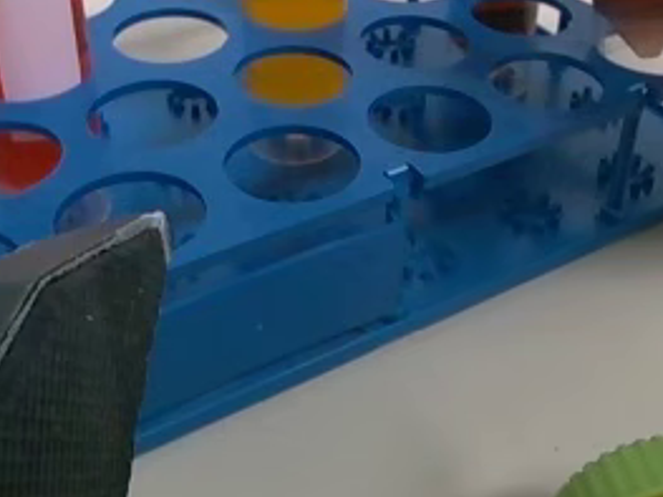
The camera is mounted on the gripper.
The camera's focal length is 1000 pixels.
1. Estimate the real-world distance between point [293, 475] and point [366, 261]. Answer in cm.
4.5cm
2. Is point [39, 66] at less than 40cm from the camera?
Yes
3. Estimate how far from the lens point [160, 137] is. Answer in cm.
21.9cm
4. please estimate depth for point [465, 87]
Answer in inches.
9.1in
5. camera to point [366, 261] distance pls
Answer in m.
0.211m
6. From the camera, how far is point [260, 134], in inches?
8.5in
